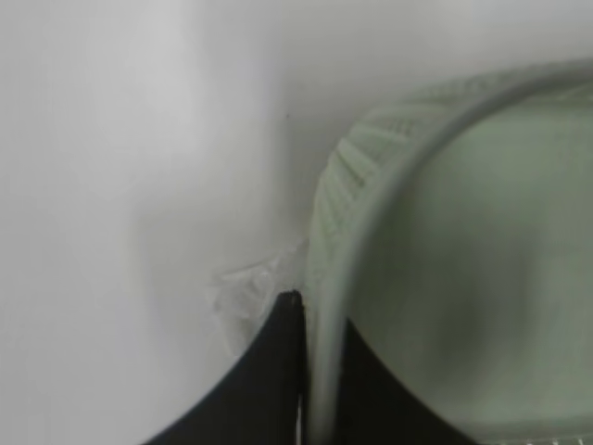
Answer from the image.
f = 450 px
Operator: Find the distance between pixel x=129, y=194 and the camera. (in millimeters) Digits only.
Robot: 173
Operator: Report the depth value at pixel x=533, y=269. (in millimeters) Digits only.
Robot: 173
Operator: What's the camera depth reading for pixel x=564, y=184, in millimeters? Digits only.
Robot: 168
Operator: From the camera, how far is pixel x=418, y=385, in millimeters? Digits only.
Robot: 176
